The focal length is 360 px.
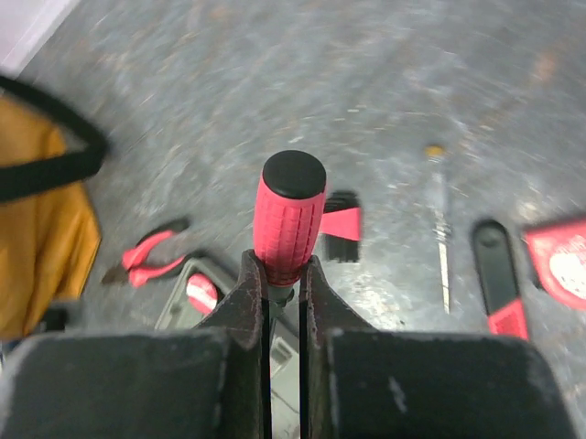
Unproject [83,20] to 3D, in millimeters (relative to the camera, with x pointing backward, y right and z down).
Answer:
(-431, -252, -243)

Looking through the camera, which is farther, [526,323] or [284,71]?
[284,71]

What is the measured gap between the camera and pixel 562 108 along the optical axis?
0.792ft

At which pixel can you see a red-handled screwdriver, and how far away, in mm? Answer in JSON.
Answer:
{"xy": [288, 215], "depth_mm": 108}

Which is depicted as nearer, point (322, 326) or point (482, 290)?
point (322, 326)

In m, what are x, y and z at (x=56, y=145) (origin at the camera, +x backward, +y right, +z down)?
(-0.453, -0.300, -0.096)

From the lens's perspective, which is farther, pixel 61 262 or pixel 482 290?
pixel 61 262

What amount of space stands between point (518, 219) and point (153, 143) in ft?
1.192

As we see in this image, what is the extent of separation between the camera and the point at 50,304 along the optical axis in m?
0.507

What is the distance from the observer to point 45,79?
0.475m

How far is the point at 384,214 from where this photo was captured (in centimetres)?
30.1

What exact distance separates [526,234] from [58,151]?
0.512m

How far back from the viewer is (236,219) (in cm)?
36.6

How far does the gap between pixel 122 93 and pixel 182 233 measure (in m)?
0.181

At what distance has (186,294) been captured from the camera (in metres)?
0.387

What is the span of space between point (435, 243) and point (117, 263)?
0.376 meters

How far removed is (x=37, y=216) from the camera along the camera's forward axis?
41.1cm

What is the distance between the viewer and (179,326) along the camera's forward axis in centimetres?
40.1
